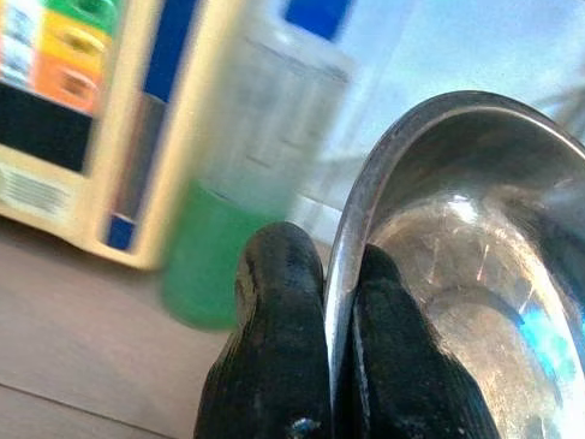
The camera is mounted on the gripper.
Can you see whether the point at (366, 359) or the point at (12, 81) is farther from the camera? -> the point at (12, 81)
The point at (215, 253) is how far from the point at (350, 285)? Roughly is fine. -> ~19 cm
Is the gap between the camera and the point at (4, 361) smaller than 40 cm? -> yes
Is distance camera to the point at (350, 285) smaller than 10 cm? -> yes
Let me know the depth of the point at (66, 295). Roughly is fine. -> ~26 cm
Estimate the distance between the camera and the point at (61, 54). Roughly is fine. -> ~22 cm
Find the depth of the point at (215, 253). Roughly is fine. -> ~26 cm
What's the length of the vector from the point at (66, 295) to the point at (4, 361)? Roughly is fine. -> ~6 cm
